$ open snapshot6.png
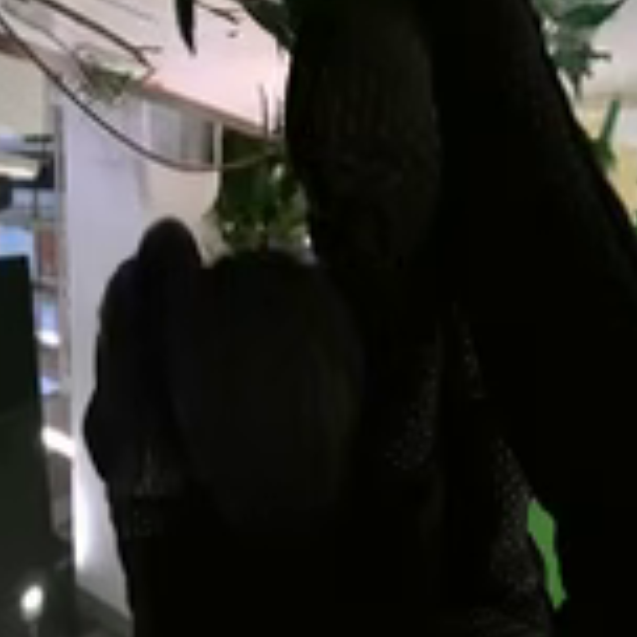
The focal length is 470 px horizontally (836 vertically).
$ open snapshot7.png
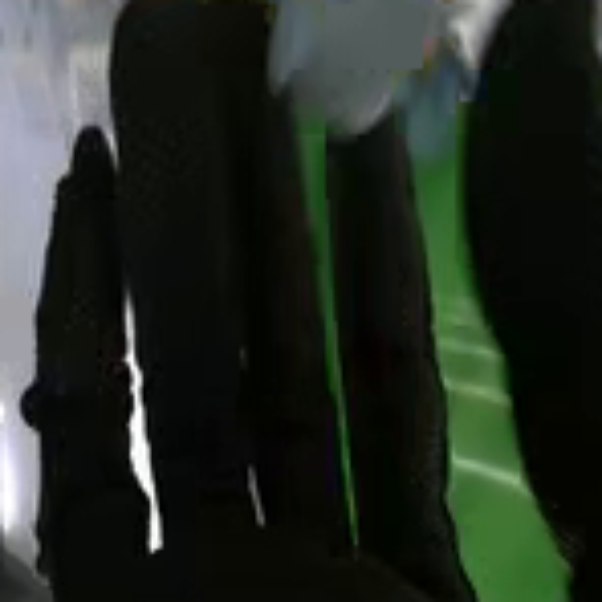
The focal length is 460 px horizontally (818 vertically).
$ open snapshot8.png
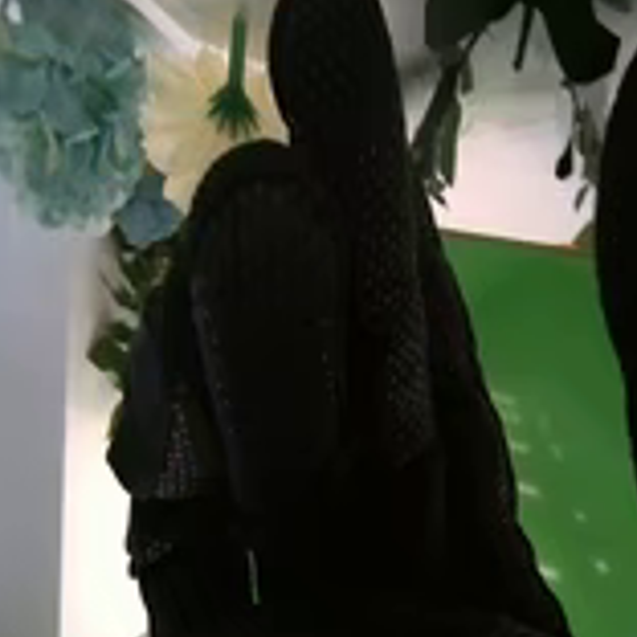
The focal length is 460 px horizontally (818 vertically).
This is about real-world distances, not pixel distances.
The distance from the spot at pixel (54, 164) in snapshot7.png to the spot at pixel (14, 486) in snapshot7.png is 134 cm.
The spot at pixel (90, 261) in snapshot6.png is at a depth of 321 cm.
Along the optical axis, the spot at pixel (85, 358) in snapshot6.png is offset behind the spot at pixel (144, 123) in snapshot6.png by 46 cm.
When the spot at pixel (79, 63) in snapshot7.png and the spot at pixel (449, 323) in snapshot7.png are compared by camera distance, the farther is the spot at pixel (79, 63) in snapshot7.png.
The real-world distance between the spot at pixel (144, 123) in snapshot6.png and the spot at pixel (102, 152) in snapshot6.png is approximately 43 cm.
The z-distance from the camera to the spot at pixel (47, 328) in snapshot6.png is 430 cm.
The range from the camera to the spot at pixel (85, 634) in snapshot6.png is 344 cm.
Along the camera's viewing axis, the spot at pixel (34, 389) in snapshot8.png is 276 cm out.
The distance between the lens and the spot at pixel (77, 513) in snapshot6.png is 343 cm.
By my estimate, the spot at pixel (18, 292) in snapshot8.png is 278 cm from the camera.
